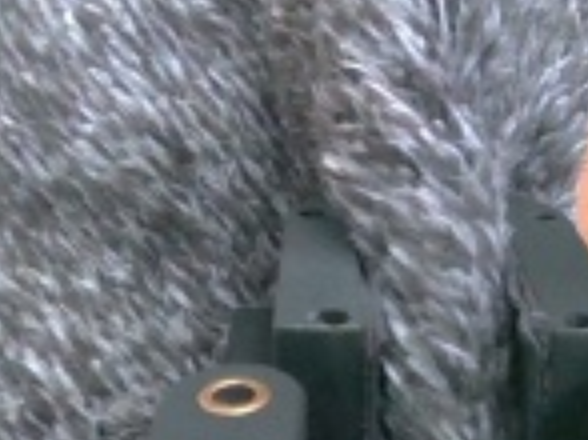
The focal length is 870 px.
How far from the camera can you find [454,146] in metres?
0.100

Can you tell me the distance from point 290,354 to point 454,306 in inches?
0.78

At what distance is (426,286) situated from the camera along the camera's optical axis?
9.4cm

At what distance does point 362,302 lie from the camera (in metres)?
0.089

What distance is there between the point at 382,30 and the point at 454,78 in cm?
1.0

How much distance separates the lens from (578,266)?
9.3 cm

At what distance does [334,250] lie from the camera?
0.101m

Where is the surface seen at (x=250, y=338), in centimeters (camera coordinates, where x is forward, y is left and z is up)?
(9.4, 0.5, -1.3)

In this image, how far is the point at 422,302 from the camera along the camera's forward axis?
0.307 ft

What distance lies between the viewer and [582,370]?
8.1cm

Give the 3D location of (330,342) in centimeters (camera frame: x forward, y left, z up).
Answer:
(8.3, -0.4, -1.2)

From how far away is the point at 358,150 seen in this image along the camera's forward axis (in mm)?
102

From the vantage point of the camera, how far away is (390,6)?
0.104m

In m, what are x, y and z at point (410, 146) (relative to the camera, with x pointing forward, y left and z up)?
(0.100, -0.013, 0.008)
